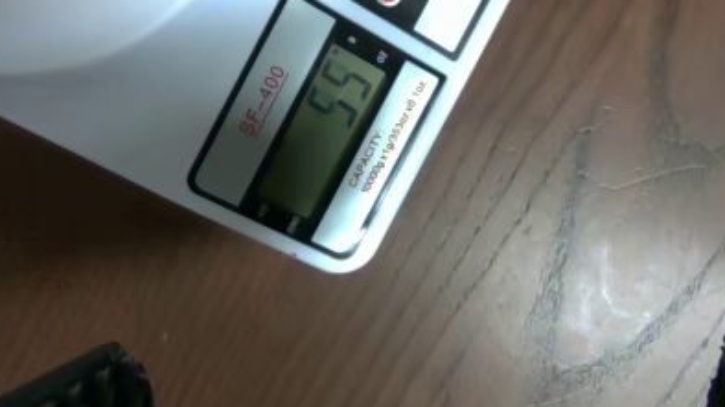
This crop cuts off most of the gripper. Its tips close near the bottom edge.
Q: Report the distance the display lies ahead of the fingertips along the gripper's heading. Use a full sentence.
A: Along the gripper's pointing direction, the display lies ahead of the fingertips by 105 mm.
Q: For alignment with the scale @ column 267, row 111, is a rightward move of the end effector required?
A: no
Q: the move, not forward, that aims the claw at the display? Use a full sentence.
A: In the wrist camera view, aligning the jaws with the display takes a move of 28 mm to the left and 12 mm up.
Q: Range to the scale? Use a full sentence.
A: The depth of the scale is 180 mm.
